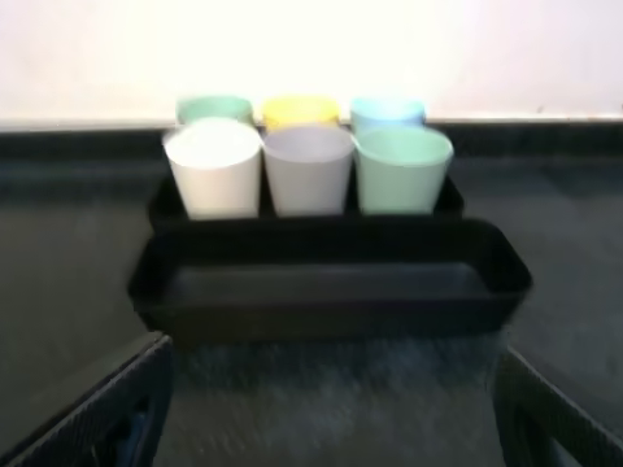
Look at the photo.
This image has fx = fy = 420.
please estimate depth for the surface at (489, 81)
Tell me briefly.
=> 0.555 m or so.
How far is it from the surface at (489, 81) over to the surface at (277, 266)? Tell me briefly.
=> About 0.401 m.
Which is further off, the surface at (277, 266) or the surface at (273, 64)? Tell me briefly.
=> My answer is the surface at (273, 64).
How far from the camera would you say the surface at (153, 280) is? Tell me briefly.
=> Maybe 0.329 m.
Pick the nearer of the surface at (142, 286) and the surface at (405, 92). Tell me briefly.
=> Closer: the surface at (142, 286)
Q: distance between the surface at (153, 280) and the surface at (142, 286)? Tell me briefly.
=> My estimate is 0.020 m.
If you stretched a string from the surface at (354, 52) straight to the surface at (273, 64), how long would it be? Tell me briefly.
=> About 0.104 m.
